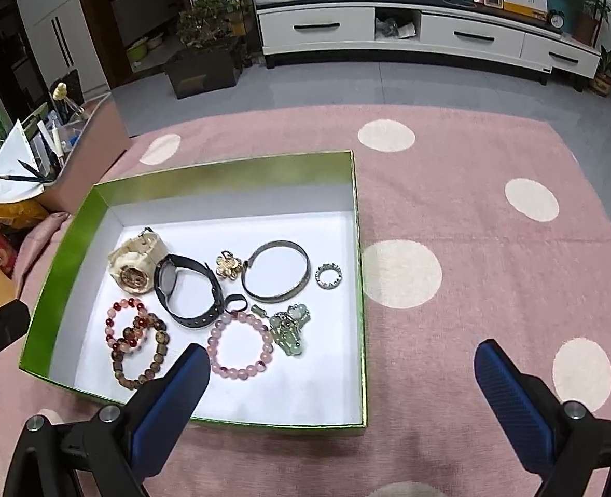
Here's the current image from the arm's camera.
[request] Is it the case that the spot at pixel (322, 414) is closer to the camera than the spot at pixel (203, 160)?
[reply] Yes.
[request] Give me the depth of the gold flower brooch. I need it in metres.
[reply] 0.272 metres.
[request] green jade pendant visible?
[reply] Yes.
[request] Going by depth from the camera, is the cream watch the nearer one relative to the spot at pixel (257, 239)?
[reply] Yes.
